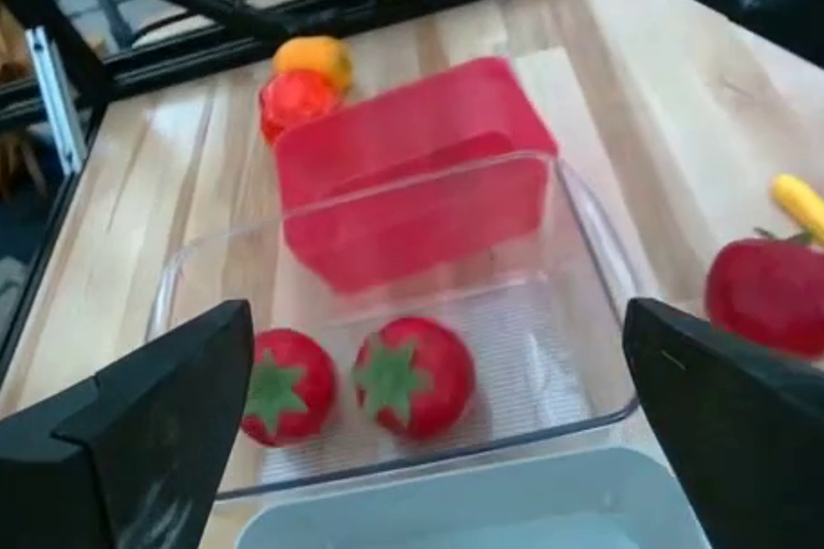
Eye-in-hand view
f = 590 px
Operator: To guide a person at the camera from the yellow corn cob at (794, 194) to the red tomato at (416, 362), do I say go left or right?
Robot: left
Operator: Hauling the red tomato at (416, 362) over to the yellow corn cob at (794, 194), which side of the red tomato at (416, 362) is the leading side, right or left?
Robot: right
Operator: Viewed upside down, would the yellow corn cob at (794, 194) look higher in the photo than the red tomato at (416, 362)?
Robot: no
